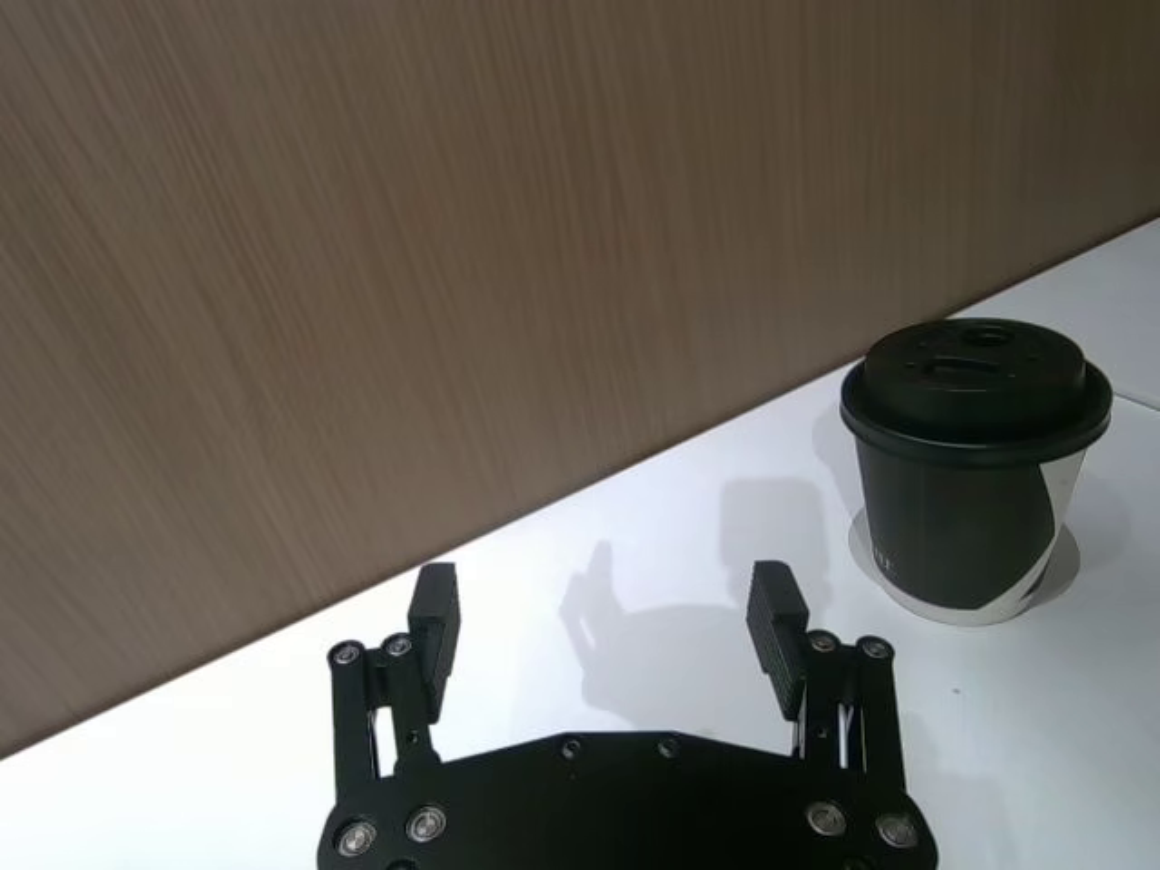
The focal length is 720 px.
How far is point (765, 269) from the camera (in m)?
0.426
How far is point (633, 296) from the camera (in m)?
0.388
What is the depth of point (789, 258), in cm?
43.1
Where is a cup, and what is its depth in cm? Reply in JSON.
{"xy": [977, 475], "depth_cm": 23.3}
